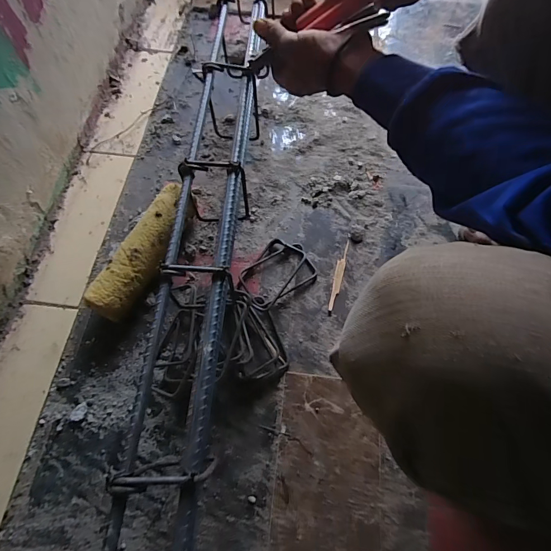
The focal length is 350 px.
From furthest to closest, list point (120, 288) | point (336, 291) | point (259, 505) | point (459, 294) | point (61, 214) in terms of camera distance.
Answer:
point (61, 214) → point (336, 291) → point (120, 288) → point (259, 505) → point (459, 294)

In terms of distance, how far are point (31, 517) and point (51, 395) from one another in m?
0.143

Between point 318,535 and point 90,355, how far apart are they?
0.390m

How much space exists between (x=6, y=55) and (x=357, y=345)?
0.600 metres

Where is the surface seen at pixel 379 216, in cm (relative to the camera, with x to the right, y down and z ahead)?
(18.3, -10.3, 62.0)

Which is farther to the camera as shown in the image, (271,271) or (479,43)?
(271,271)

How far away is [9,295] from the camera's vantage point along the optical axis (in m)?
0.533

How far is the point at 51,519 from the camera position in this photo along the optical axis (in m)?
0.437

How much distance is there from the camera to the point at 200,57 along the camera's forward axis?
0.794 metres

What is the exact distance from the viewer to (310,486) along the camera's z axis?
452mm

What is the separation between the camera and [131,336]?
526 millimetres

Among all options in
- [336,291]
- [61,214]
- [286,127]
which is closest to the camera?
[336,291]

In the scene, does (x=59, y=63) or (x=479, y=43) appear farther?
(x=59, y=63)

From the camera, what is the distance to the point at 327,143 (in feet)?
2.260

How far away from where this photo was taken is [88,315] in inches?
21.28

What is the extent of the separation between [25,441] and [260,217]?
1.523ft

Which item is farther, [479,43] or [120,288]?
[120,288]

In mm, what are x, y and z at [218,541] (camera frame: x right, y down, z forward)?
(-70, 323, 430)

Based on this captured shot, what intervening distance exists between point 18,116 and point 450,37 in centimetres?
94.0

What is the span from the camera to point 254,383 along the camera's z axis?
0.496m

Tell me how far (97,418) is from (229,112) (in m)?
0.590

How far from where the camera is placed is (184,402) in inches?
19.48

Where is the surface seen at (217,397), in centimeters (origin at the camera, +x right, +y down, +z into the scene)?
(-8.0, 16.8, 48.6)
